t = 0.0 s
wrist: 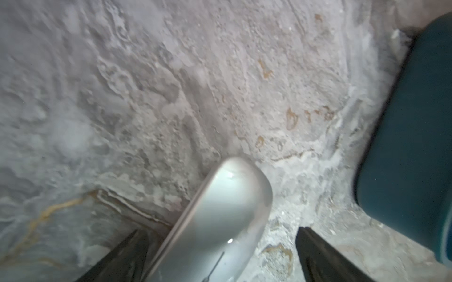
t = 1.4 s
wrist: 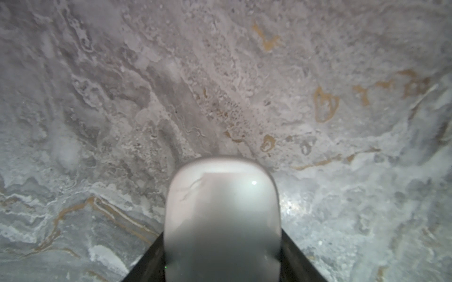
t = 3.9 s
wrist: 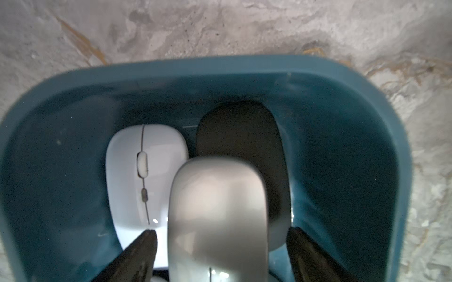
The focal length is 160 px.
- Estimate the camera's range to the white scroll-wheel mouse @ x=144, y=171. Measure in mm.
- 97 millimeters.
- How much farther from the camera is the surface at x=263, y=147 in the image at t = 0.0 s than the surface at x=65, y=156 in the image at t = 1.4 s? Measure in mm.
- 33 millimeters.
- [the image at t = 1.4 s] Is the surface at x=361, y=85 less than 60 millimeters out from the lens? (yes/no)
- No.
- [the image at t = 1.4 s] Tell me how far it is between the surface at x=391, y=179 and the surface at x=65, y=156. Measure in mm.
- 181 millimeters.
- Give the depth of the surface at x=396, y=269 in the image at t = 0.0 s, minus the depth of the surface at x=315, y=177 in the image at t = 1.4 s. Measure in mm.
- 170 millimeters.
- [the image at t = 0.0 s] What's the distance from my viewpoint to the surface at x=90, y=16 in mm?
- 73 millimeters.
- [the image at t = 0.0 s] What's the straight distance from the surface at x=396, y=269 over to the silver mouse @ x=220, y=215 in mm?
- 362 millimeters.
